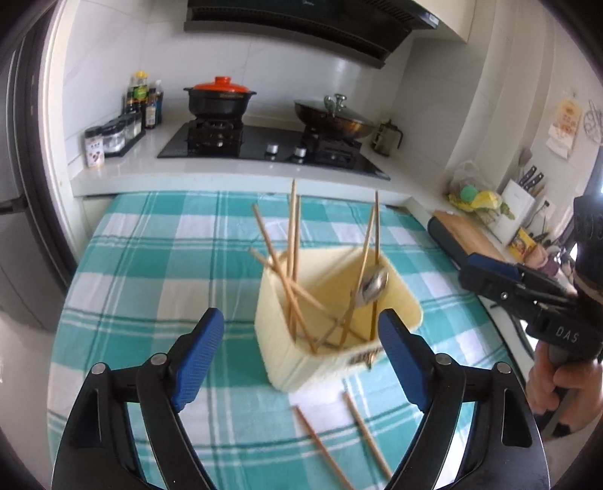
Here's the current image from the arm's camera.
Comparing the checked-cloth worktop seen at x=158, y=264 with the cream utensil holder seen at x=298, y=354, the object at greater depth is the checked-cloth worktop.
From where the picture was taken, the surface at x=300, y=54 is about 756 mm away.
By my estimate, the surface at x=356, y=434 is 217 mm from the camera.
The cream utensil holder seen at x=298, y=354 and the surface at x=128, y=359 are 229 mm apart.
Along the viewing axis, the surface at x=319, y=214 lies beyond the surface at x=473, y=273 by 442 mm.
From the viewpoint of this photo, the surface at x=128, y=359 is 214 mm away.
